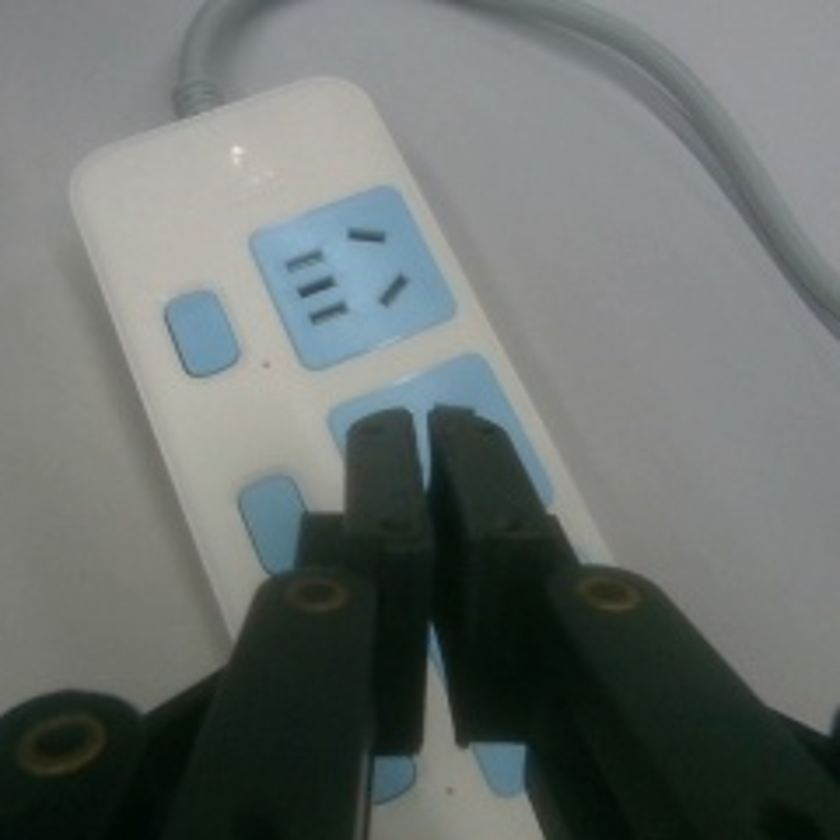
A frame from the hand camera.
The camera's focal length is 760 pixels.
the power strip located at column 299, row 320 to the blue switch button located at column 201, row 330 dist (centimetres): 2.0
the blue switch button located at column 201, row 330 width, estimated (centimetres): 1.2
